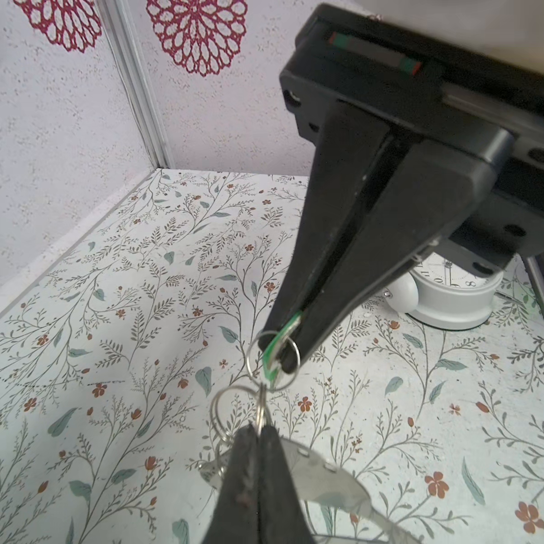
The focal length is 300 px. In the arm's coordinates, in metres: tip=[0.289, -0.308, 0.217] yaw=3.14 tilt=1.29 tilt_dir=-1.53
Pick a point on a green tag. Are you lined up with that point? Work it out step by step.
Green tag: pixel (272, 370)
Where the gripper would land if it went straight down: below the image
Gap right in the image ≈ 0.007 m
Gap up in the image ≈ 0.021 m
Image right, in the arm's axes = (cos(yaw), sin(yaw)) = (cos(3.14), sin(3.14)) = (-1.000, 0.002)
Image up, in the arm's axes = (-sin(yaw), cos(yaw)) = (-0.002, -1.000)
Move = gap right × image right + gap up × image up = 0.007 × (-1.000, 0.002) + 0.021 × (-0.002, -1.000) = (-0.007, -0.021) m
Target = tip + move = (0.289, -0.308) + (-0.007, -0.021) = (0.282, -0.329) m
Length of the move = √((-0.007)² + (-0.021)²) = 0.022 m
Lined up (within 0.02 m)? 0.022 ≥ 0.02, so no
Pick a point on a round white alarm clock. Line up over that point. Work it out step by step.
Round white alarm clock: pixel (453, 296)
Where the gripper would land if it went straight down: below the image
Gap right in the image ≈ 0.195 m
Gap up in the image ≈ 0.184 m
Image right, in the arm's axes = (cos(yaw), sin(yaw)) = (cos(3.14), sin(3.14)) = (-1.000, 0.002)
Image up, in the arm's axes = (-sin(yaw), cos(yaw)) = (-0.002, -1.000)
Move = gap right × image right + gap up × image up = 0.195 × (-1.000, 0.002) + 0.184 × (-0.002, -1.000) = (-0.195, -0.184) m
Target = tip + move = (0.289, -0.308) + (-0.195, -0.184) = (0.094, -0.492) m
Length of the move = √((-0.195)² + (-0.184)²) = 0.268 m
Lined up before moving (within 0.02 m)? 0.268 ≥ 0.02, so no
